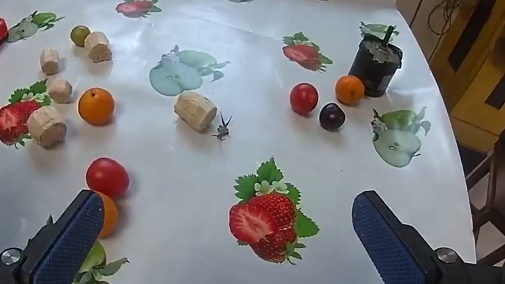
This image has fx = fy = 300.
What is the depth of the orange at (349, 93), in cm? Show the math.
Actual size ≈ 3.6 cm
Edges: (349, 75), (349, 106)
Size in the image = 106 - 75 = 31 px
Distance from the camera = focal length * actual size / size in the image = 300 * 3.6 / 31 = 34.8 cm
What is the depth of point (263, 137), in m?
0.286
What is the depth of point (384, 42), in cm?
33.8
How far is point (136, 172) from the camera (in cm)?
23.9
